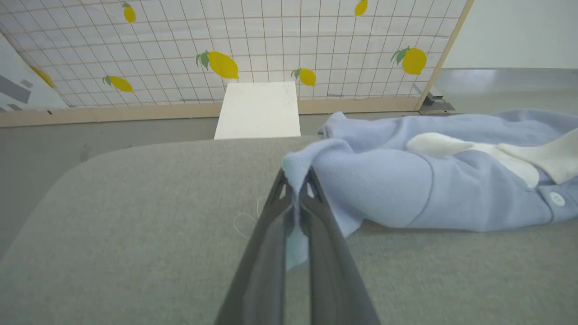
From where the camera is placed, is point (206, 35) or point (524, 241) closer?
point (524, 241)

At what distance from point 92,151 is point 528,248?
3.477ft

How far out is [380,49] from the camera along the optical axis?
0.660 metres

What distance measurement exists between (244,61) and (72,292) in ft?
2.114

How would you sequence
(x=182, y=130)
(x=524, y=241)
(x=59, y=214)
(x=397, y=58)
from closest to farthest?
1. (x=524, y=241)
2. (x=59, y=214)
3. (x=397, y=58)
4. (x=182, y=130)

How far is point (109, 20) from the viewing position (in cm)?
56.2

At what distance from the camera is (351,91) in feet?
2.539

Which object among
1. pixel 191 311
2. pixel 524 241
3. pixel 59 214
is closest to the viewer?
pixel 191 311

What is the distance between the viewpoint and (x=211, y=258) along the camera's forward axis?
0.170 metres

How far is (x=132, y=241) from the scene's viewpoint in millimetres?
183

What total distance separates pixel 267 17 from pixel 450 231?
24.32 inches

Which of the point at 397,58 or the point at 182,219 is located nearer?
the point at 182,219

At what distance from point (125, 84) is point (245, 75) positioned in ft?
1.298

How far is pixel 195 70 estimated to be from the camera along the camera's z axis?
687 millimetres

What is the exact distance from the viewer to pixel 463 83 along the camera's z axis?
97.5 centimetres

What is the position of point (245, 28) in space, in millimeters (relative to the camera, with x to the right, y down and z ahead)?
(-114, -346, 600)

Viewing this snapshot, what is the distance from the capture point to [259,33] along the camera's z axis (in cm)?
61.1

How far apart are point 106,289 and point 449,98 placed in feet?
3.870

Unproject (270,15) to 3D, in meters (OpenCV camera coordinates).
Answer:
(-0.044, -0.369, 0.579)

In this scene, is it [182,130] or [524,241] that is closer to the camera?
[524,241]

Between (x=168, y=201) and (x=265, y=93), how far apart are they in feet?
1.788

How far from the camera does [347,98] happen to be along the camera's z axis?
0.795m

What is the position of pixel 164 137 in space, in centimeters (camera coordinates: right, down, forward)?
(-44.1, -6.2, 79.0)
